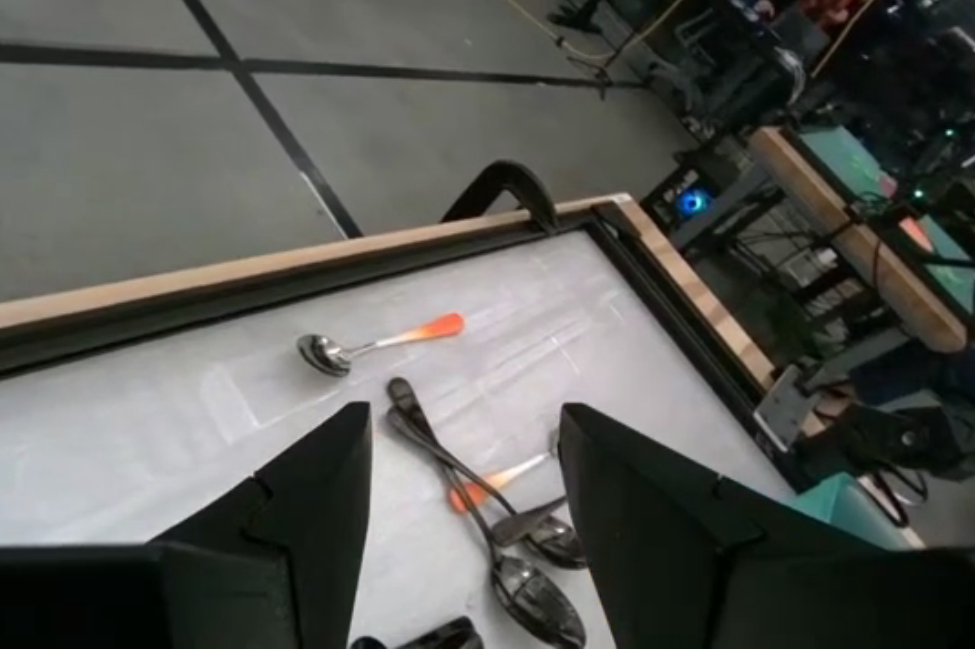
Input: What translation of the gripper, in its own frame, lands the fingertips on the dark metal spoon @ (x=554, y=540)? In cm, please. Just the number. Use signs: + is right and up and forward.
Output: +8.6, -21.8, +23.1
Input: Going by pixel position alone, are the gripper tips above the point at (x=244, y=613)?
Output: yes
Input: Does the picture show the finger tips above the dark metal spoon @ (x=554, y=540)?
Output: yes
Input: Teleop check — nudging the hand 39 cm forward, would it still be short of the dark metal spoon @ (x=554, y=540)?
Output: no
